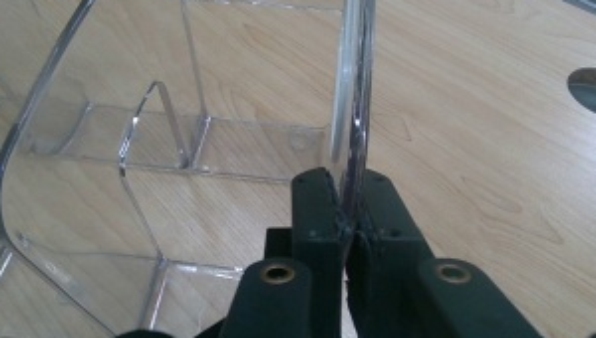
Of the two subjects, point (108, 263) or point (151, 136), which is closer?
point (108, 263)

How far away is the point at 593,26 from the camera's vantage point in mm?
340

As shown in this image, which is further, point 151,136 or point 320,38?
point 320,38

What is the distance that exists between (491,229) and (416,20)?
183 millimetres

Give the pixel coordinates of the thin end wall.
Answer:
[356,90]

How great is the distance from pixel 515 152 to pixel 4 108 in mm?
326

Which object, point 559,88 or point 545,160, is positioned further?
point 559,88

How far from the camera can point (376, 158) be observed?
0.849 feet

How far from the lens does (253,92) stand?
28.7 cm

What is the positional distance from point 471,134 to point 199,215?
174 millimetres

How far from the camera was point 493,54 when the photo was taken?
318 millimetres

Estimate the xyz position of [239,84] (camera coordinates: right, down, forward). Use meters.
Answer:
(-0.039, -0.057, 0.291)

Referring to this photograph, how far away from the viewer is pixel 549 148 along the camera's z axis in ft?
0.877

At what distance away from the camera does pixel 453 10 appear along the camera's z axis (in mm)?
348

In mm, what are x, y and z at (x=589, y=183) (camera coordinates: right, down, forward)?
(171, 9, 252)

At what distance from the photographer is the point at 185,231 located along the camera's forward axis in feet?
0.744

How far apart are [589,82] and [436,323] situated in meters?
0.322

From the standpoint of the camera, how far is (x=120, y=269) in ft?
0.705
